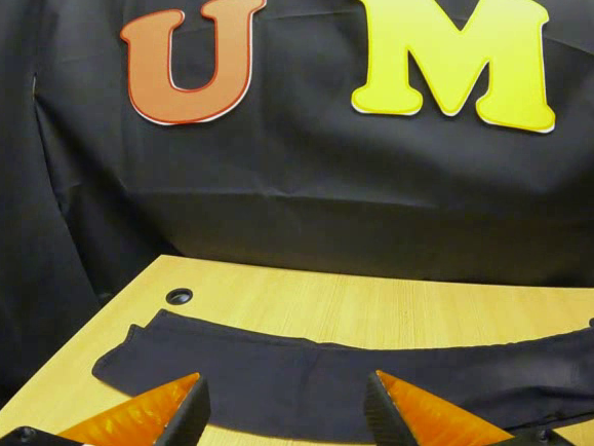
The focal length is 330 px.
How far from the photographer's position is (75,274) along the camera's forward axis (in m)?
0.743

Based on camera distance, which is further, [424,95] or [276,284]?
[276,284]

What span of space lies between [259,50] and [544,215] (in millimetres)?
593

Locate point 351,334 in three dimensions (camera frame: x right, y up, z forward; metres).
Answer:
(0.088, -0.203, 0.497)

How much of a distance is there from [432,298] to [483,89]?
17.00 inches

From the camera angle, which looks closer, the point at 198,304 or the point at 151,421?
the point at 151,421

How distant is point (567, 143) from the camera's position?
0.400 m

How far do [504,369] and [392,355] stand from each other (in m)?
0.171

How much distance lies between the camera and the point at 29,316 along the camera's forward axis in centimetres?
64.1

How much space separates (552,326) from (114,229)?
3.278 ft

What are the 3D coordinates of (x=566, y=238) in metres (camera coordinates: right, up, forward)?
(0.513, -0.020, 0.470)

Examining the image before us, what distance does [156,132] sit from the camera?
1.945 ft

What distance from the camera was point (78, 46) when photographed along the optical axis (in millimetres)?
520

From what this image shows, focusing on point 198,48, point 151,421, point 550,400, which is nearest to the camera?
point 151,421

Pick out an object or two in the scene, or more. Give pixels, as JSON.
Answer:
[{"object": "dark jeans", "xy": [362, 378]}]

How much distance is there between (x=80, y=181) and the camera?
679 mm

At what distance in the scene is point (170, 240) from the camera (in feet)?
2.399

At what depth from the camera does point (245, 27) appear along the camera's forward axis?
1.563 ft
